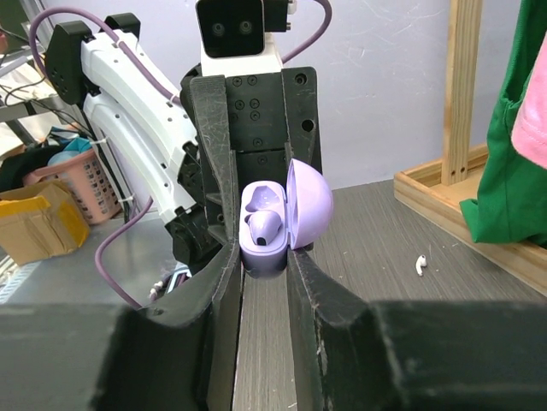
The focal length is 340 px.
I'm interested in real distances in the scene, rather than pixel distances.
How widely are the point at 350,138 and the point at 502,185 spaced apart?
386 mm

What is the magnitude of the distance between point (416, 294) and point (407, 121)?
1.368ft

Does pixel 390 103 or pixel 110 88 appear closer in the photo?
pixel 110 88

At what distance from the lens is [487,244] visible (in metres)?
0.463

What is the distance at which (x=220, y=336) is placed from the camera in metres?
0.088

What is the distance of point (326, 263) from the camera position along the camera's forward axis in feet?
1.767

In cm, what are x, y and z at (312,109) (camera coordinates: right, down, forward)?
(2.6, -6.1, 20.4)

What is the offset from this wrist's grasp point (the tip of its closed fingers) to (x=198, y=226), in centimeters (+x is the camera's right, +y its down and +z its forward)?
(-9.2, 0.5, 30.1)

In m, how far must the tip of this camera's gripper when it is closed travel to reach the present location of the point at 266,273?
0.014

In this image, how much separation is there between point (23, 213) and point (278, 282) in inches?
21.17

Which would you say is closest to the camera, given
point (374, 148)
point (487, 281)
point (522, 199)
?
point (522, 199)

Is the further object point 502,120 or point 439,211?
point 439,211

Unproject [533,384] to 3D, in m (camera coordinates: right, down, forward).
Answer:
(0.023, 0.015, 0.029)

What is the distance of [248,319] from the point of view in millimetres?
471

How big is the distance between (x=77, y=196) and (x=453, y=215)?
77.2 cm

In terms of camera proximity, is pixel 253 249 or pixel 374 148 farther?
pixel 374 148

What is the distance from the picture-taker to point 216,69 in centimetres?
21.5

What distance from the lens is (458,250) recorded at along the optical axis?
498mm

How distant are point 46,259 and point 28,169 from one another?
0.674ft

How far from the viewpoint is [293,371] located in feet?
1.280

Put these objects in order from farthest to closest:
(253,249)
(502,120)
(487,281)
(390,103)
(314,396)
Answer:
(390,103), (487,281), (502,120), (253,249), (314,396)

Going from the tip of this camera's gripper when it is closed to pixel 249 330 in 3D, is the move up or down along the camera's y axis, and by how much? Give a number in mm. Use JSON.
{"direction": "down", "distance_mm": 146}

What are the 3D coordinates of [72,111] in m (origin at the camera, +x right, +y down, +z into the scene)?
(-0.423, -0.210, 0.716)

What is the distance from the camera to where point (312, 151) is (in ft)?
0.636

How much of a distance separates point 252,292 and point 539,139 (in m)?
0.396

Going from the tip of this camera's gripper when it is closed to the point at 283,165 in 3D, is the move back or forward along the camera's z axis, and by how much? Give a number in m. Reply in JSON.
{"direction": "forward", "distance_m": 0.066}

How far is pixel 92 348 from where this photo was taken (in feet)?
0.108
